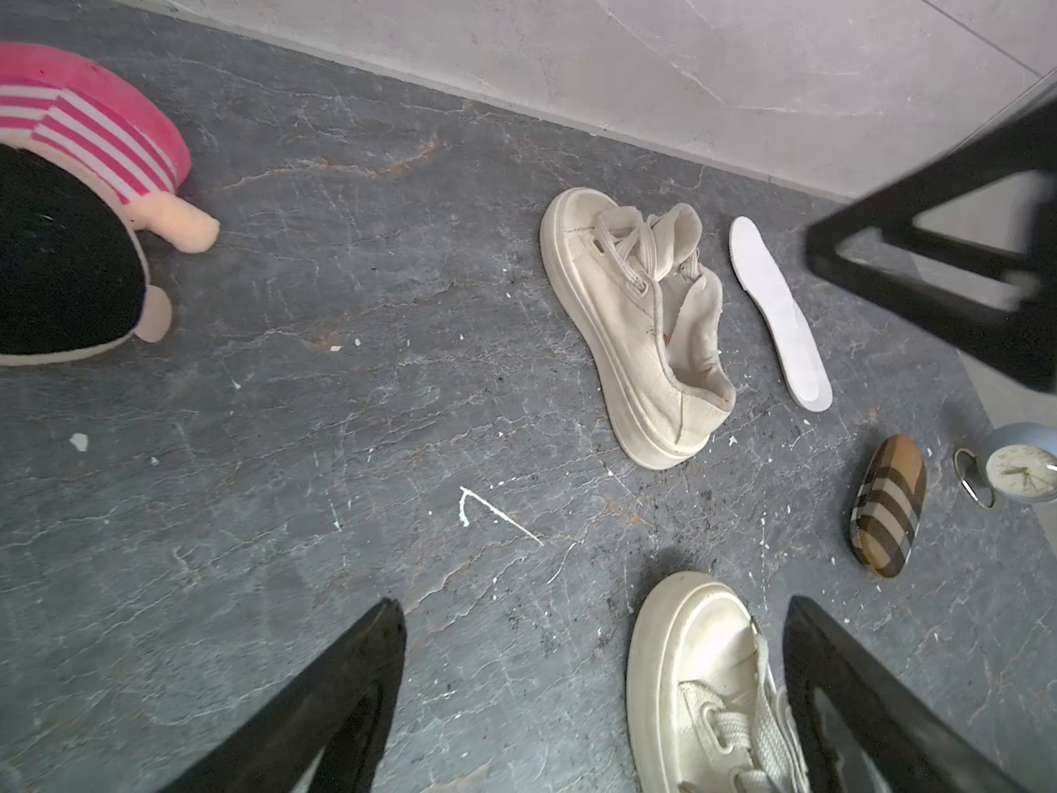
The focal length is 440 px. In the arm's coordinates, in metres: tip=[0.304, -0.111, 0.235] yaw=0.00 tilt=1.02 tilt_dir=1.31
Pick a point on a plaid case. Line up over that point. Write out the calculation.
Plaid case: at (887, 504)
Where the gripper would land: (453, 635)
Gap right in the picture ≈ 0.387 m
Gap up in the picture ≈ 0.105 m
Picture right, in the arm's axes = (cos(yaw), sin(yaw)) = (cos(0.00), sin(0.00)) = (1.000, 0.000)
Picture up, in the arm's axes = (-sin(yaw), cos(yaw)) = (0.000, 1.000)
Move = gap right · picture right + gap up · picture up = 0.387 · (1.000, 0.000) + 0.105 · (0.000, 1.000) = (0.387, 0.105) m
New position = tip + move = (0.304, -0.111) + (0.387, 0.105) = (0.691, -0.006) m
Length of the move = √(0.387² + 0.105²) = 0.401 m
Lined up before moving (within 0.02 m)? 0.401 ≥ 0.02, so no
